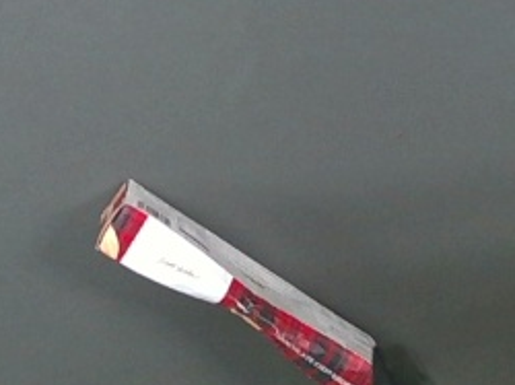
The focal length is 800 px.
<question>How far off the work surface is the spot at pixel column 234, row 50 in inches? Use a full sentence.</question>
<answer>Relative to the work surface, the height of the spot at pixel column 234, row 50 is 0.0 in.</answer>
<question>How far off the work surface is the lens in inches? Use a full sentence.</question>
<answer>The camera is 24.3 in above the work surface.</answer>
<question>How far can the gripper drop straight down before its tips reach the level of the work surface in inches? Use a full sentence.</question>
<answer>The fingertips are 18.1 in off the work surface.</answer>
